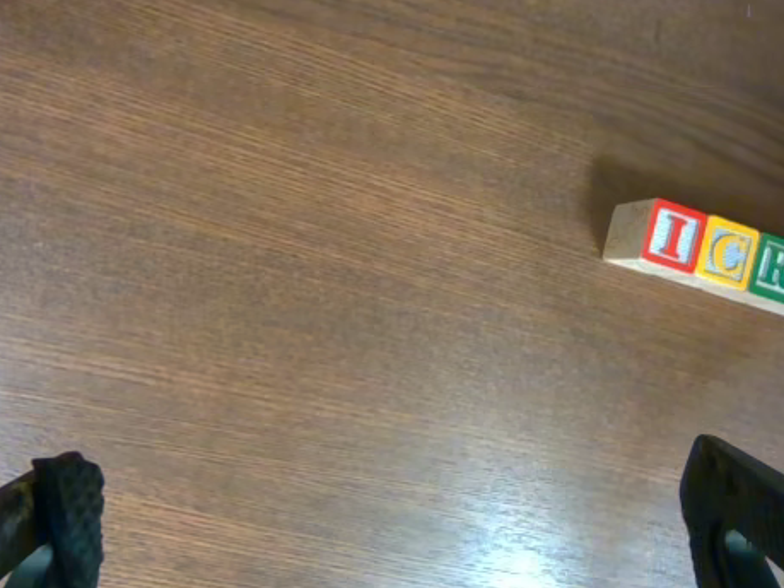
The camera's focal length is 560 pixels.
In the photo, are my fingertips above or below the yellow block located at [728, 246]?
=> below
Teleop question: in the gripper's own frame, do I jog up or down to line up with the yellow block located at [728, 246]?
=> down
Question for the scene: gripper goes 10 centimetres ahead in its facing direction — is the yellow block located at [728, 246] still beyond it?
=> yes
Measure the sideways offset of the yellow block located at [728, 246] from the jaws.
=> right: 16.8 centimetres
